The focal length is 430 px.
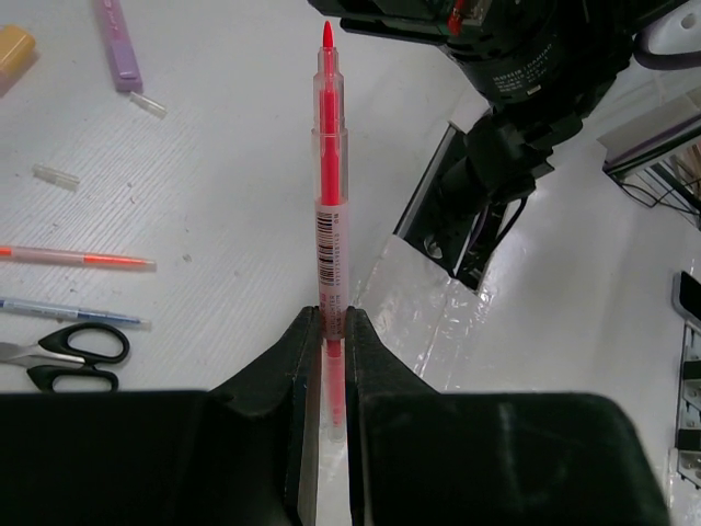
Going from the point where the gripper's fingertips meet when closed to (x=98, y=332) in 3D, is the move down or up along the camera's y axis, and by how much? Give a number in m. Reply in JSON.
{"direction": "down", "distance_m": 0.034}

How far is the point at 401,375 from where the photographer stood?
3.39 inches

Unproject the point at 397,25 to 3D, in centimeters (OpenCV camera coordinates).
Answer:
(1.5, -8.5, 14.8)

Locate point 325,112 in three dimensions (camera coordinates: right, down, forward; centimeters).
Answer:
(-0.7, -4.2, 11.5)

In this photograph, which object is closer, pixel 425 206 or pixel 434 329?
pixel 434 329

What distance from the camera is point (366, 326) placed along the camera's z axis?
122mm

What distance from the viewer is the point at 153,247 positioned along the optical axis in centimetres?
37.6

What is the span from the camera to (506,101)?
0.776 feet

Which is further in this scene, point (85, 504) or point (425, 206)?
point (425, 206)

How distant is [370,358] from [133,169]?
373mm

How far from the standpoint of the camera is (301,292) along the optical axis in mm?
424

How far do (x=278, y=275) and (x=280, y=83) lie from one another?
22.6 centimetres

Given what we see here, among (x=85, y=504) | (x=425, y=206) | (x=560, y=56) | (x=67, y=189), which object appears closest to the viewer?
(x=85, y=504)

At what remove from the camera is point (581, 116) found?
0.875 ft

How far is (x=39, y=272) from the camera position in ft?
1.095

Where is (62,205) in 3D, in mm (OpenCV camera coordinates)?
(-243, -53, 354)

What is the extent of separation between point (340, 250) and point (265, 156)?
0.344 metres

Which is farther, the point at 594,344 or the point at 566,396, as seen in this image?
the point at 594,344

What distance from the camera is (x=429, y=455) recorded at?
0.102 feet

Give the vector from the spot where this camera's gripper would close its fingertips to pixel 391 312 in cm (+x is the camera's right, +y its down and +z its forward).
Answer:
(4.6, 3.0, 30.8)

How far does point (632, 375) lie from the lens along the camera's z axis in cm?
59.5

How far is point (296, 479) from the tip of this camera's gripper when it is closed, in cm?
8.4

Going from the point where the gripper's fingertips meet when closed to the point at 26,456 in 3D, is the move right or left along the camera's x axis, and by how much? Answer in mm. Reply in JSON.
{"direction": "left", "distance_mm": 18}

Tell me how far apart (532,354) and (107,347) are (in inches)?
18.09

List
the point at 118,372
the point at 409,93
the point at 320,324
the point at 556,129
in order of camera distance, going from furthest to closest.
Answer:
the point at 409,93, the point at 118,372, the point at 556,129, the point at 320,324

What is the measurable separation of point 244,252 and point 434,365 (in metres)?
0.231

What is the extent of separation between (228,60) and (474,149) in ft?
0.924
